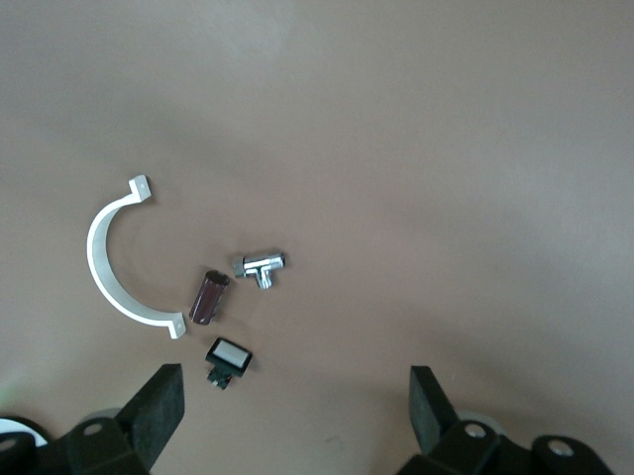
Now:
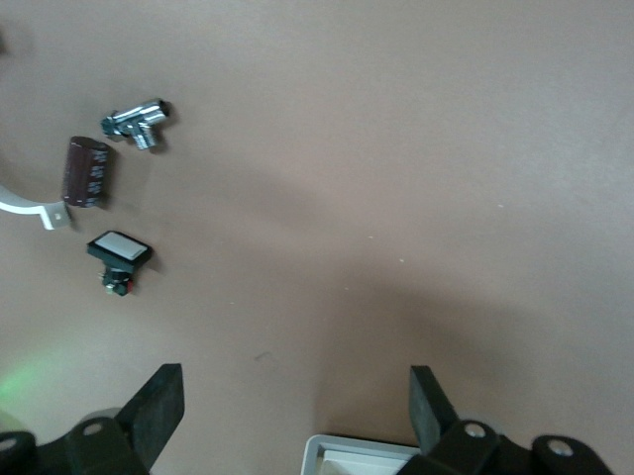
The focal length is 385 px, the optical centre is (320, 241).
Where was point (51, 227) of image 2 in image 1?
[175, 336]
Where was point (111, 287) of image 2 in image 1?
[216, 383]
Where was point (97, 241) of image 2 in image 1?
[214, 351]
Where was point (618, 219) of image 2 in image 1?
[616, 359]
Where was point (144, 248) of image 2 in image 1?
[246, 354]
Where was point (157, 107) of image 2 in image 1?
[279, 258]
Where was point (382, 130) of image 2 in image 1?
[449, 286]
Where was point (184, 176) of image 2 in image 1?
[288, 304]
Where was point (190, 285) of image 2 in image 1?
[280, 382]
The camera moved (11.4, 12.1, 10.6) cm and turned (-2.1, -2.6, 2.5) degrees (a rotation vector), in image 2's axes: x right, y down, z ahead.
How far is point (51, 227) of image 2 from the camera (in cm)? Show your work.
In image 1: (175, 336)
Lens distortion: small
With the camera's turn undone = (175, 336) rotated by (2.1, 2.6, -2.5) degrees = (200, 325)
Parallax in x = 200 - 51 = 149 px
Pixels from centre = 200 - 320 = -120 px
Depth = (focal length * move right - pixels from centre * move ahead) / parallax = (385 * 11.4 - (-120) * 10.6) / 149 = (4389 - (-1272)) / 149 = 5661 / 149 = 38.0 cm
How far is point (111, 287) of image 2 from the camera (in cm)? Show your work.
In image 1: (216, 383)
Lens distortion: small
With the camera's turn undone = (216, 383) rotated by (2.1, 2.6, -2.5) degrees = (242, 370)
Parallax in x = 242 - 111 = 131 px
Pixels from centre = 242 - 320 = -78 px
Depth = (focal length * move right - pixels from centre * move ahead) / parallax = (385 * 11.4 - (-78) * 10.6) / 131 = (4389 - (-826.8)) / 131 = 5215.8 / 131 = 39.8 cm
